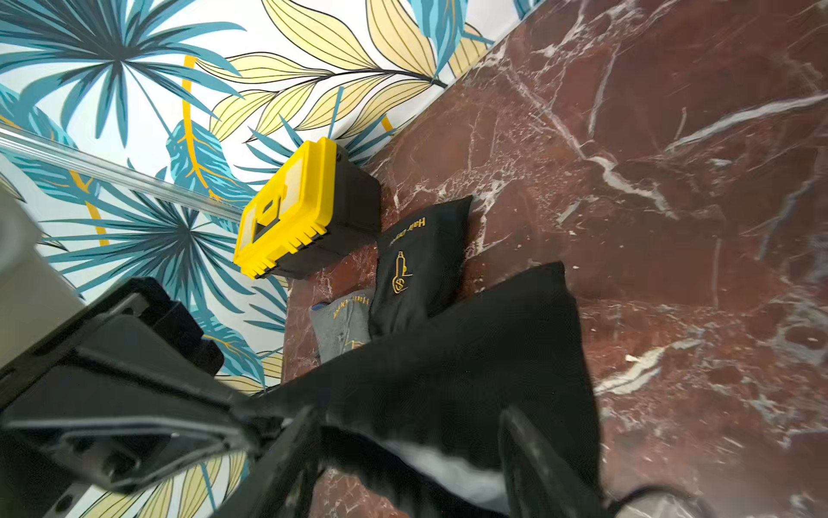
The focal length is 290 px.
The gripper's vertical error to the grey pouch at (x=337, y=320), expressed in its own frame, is 9.6 inches down.
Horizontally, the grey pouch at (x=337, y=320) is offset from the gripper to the left.
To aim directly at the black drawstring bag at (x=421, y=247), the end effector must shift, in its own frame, down.
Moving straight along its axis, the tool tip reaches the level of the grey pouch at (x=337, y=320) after 14.0 inches.
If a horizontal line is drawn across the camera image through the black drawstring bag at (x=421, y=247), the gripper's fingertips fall below it.
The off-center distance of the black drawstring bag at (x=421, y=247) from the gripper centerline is 0.7 inches right.
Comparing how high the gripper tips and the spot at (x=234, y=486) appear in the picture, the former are higher.
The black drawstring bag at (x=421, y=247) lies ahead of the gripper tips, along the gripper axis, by 13.1 inches.
